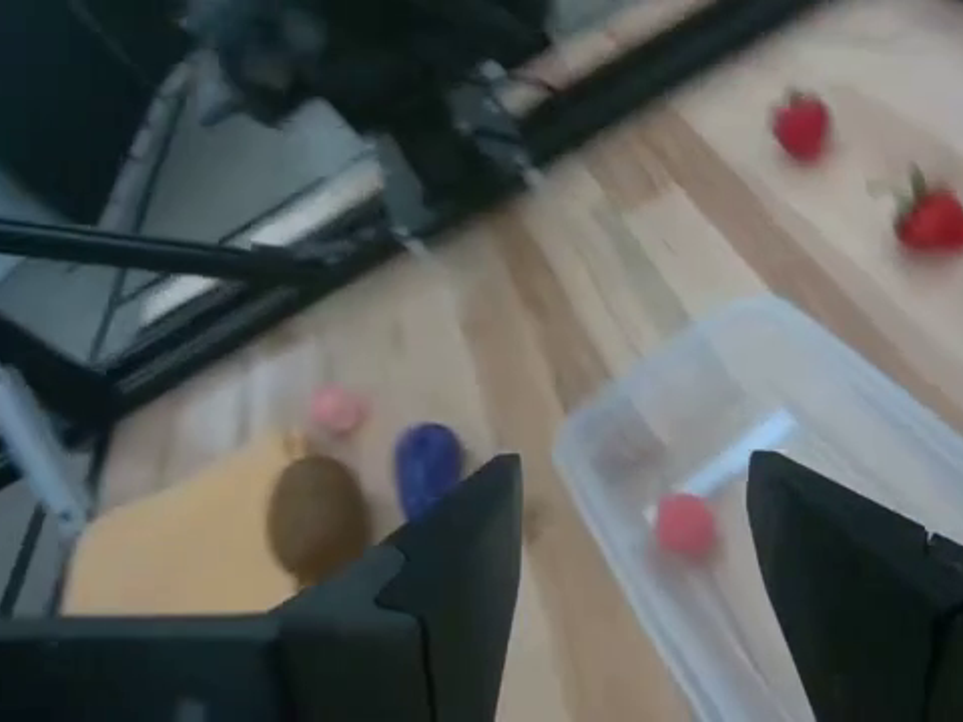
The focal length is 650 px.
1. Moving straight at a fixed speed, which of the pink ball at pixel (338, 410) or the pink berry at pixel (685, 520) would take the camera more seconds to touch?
The pink ball.
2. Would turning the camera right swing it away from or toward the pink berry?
Toward.
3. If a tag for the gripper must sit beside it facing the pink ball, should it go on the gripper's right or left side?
Left.
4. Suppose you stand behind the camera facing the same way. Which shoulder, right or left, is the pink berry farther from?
Left.
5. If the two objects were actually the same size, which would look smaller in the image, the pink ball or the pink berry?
The pink ball.
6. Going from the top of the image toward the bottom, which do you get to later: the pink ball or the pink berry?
The pink berry.
